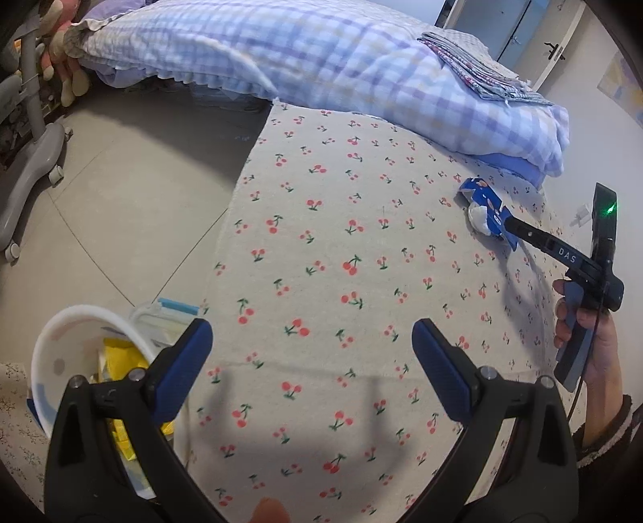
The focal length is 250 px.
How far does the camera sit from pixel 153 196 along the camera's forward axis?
546 millimetres

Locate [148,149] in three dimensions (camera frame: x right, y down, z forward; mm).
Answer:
(-518, -327, 608)

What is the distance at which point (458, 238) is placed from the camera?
235mm

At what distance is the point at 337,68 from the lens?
31.4 cm

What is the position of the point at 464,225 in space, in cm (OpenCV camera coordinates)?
(17.7, -3.3, 24.7)

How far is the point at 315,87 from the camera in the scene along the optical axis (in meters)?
0.343

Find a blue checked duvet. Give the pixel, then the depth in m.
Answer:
[322,56], 0.312 m

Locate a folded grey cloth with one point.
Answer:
(474, 68)

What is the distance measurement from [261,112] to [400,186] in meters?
0.709

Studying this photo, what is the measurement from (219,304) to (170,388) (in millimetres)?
113

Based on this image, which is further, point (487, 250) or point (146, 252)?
point (146, 252)

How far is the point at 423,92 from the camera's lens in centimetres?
26.6

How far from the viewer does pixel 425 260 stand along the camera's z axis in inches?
8.45

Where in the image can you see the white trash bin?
(70, 342)

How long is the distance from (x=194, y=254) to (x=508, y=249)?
1.898 ft

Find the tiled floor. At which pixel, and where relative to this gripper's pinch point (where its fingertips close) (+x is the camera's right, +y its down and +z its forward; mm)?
(121, 193), offset (-536, -202, 399)

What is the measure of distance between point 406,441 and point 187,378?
169 millimetres

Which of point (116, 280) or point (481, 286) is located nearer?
point (481, 286)

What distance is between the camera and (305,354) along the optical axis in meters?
0.165

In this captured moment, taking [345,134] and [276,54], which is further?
[276,54]

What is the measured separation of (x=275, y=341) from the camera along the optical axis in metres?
0.168
